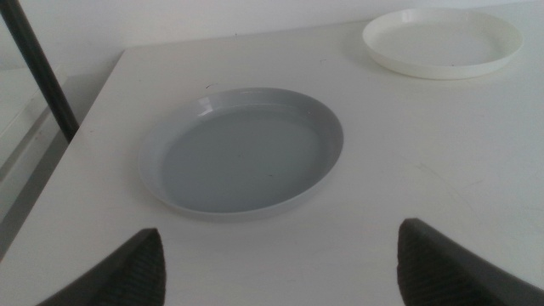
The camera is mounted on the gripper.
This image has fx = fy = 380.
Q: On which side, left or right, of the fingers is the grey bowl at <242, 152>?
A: left
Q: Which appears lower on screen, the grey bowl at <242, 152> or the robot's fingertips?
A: the robot's fingertips
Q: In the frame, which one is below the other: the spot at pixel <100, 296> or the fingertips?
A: the spot at pixel <100, 296>
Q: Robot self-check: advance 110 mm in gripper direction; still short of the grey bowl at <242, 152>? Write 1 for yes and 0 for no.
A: 1
